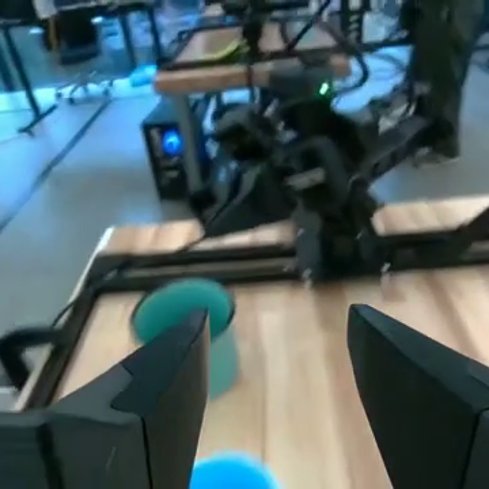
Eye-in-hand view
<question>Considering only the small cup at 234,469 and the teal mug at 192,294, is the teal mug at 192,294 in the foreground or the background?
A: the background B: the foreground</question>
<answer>A</answer>
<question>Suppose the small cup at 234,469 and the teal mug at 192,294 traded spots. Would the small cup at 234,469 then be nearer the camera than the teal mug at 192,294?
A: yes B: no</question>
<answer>B</answer>
